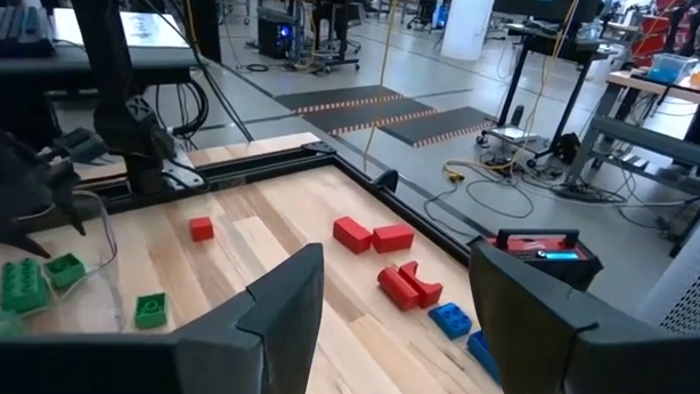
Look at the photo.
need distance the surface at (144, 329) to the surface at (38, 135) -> 0.66 m.
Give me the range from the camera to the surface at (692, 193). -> 2.39 m.
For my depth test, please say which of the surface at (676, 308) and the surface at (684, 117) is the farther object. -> The surface at (684, 117).
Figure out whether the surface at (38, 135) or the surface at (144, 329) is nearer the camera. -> The surface at (144, 329).
